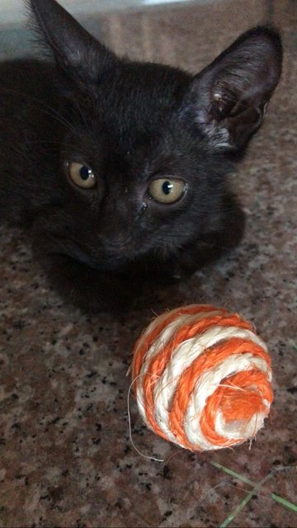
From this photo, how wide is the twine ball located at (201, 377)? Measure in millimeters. 52mm
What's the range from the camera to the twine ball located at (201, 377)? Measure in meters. 0.281m
